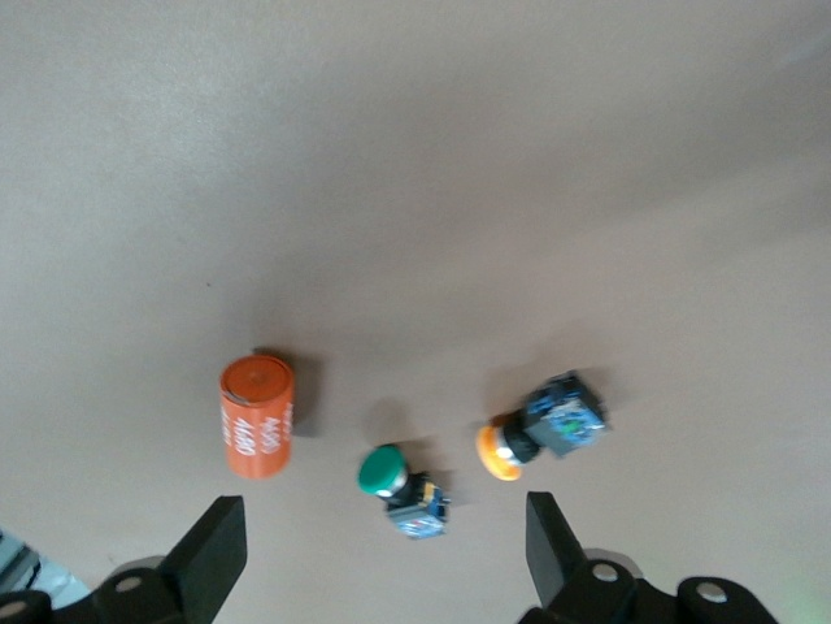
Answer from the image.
i need the depth for the green button seen at (400,488)
1: 362mm
2: 115mm
3: 65mm
4: 204mm
1
i need the depth for the orange cylinder
1: 315mm
2: 527mm
1
i need the depth for the yellow-orange button seen at (544,427)
1: 826mm
2: 500mm
3: 302mm
3
how wide the orange cylinder is?
1: 26mm
2: 44mm
2
